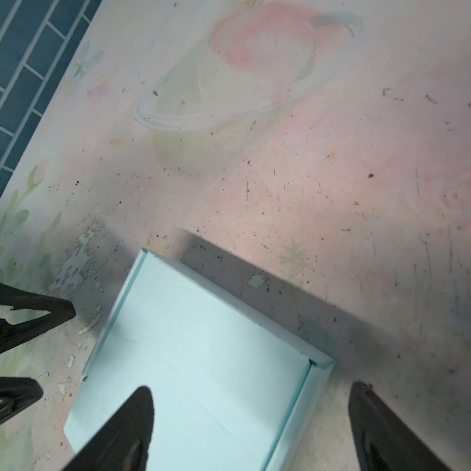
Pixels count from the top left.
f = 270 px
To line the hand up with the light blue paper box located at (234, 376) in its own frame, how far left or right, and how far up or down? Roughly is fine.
0.01 m to the left, then 0.04 m down.

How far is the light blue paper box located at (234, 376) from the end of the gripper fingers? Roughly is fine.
Approximately 0.06 m.

